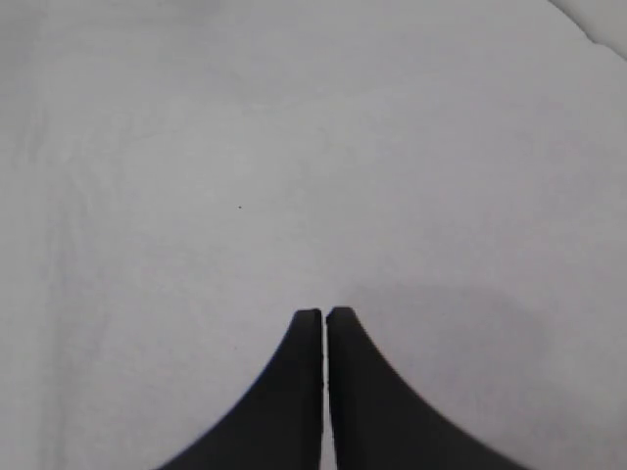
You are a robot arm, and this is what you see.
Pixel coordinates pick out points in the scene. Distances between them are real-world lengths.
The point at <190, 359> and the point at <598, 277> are 20cm apart.
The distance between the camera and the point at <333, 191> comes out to 28cm.
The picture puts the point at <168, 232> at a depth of 26cm.
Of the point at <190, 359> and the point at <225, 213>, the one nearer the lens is the point at <190, 359>.
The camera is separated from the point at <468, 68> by 36cm.
